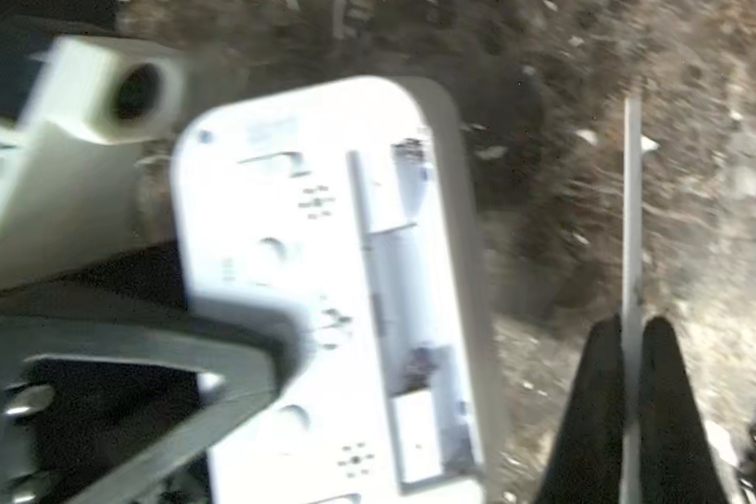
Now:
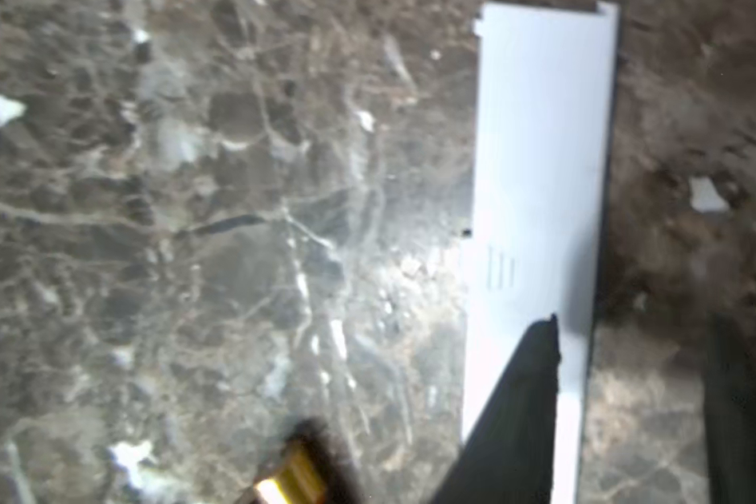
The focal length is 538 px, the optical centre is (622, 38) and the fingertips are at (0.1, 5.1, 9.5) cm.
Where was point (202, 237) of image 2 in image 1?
[750, 244]
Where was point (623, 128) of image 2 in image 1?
out of view
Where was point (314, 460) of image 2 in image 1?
out of view
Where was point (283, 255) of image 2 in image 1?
out of view
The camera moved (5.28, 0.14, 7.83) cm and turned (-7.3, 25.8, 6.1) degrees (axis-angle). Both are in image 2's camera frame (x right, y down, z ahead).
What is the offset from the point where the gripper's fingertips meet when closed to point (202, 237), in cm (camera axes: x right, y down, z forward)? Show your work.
Same point in image 1: (750, 244)
Lens distortion: small
With the camera's turn undone = (750, 244) rotated by (7.3, -25.8, -6.1) degrees = (520, 165)
Shift in x = 520 - 202 = 318 px
Pixels from centre = 520 - 622 = -102 px
Depth = (focal length * move right - pixels from centre * move ahead) / shift = (538 * 5.28 - (-102) * 7.83) / 318 = (2840.64 - (-798.66)) / 318 = 3639.3 / 318 = 11.4 cm
Right of the camera: about -8.9 cm
Down from the camera: about 3.9 cm
From the fingertips = (right, down, depth) - fingertips = (-8.9, 3.9, 11.4) - (0.1, 5.1, 9.5) = (-9.0, -1.2, 1.9) cm
Between the fingers? no
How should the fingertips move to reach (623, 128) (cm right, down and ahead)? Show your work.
Same point in image 1: out of view, so can't triangulate
Estimated depth: about 9.9 cm
Right of the camera = (x - centre x) * depth / focal length = (623 - 622) * 9.9 / 538 = 0.0 cm
Down from the camera = (y - centre y) * depth / focal length = (128 - 38) * 9.9 / 538 = 1.7 cm
From the fingertips = (right, down, depth) - fingertips = (0.0, 1.7, 9.9) - (0.1, 5.1, 9.5) = (-0.1, -3.4, 0.4) cm
Between the fingers? no
